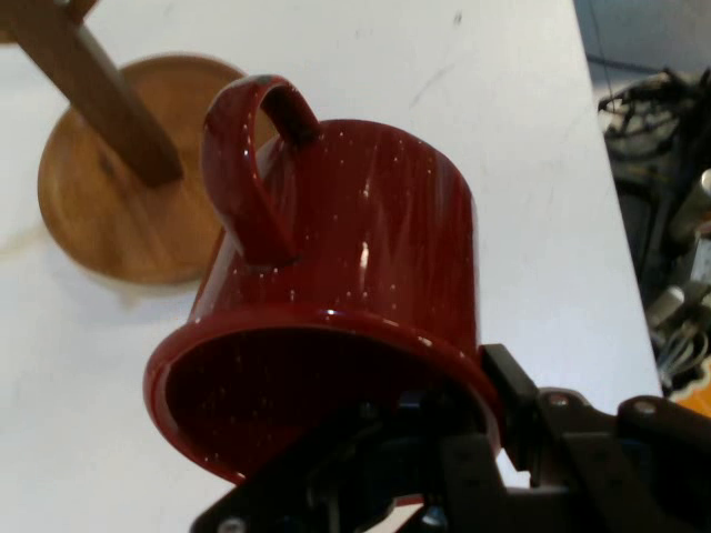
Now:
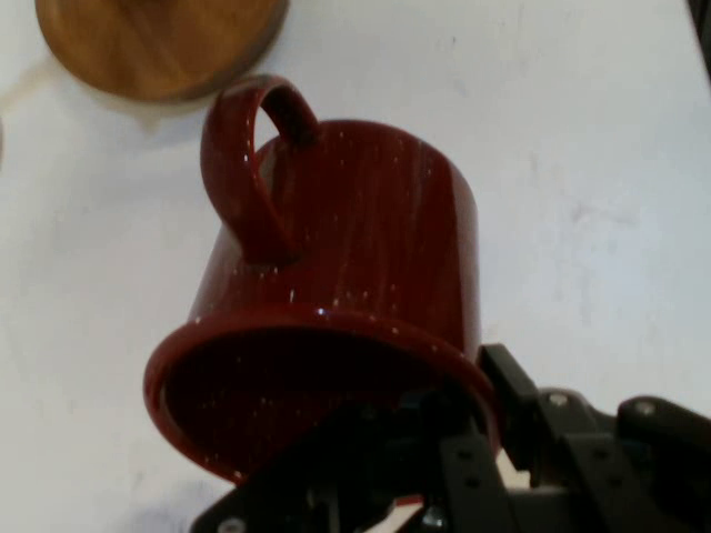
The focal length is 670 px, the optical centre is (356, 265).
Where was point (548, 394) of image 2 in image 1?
on the gripper
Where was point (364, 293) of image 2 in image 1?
moved
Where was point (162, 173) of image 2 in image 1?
[136, 351]
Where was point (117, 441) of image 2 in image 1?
out of view
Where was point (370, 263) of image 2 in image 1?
moved
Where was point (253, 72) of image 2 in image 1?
hidden
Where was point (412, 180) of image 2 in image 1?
moved
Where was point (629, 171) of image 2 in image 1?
hidden
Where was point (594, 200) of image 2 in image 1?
hidden
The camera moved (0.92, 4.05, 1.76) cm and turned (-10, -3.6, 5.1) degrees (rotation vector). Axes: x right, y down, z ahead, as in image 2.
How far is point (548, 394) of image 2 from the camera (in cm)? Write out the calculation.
Match in image 1: it moves with the camera, so can't triangulate
Depth ≈ 14.0 cm
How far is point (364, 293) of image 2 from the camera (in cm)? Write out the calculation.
Match in image 1: it moved, so can't triangulate
Depth ≈ 13.8 cm
